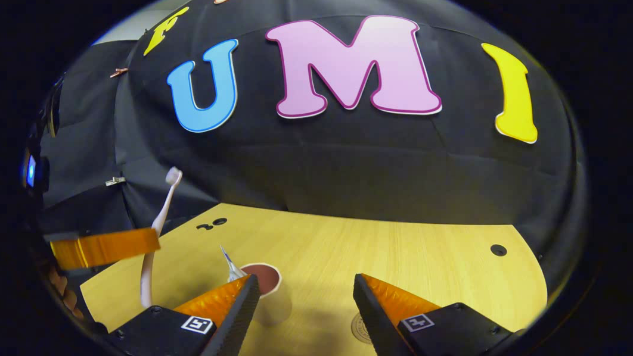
- So how far away from us is the spot at pixel 179,288 in this picture, in cm?
- ~28.8 cm
- What's the range from the camera to the spot at pixel 313,187, in cm?
- ~52.4 cm
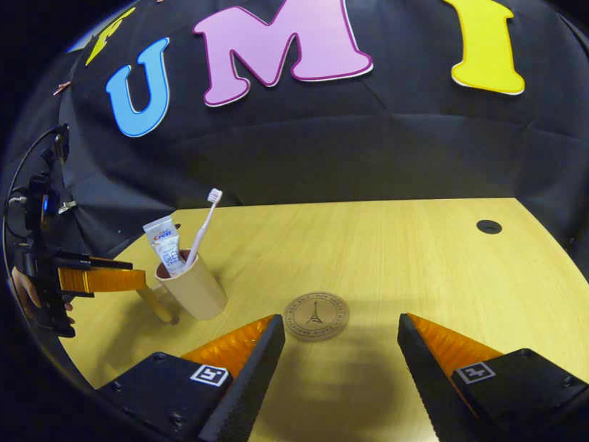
- So how far away from us is the spot at pixel 197,351 in this picture, in cm?
- ~9.7 cm
- What's the range from the camera to the spot at pixel 344,387, in cm?
- ~17.8 cm
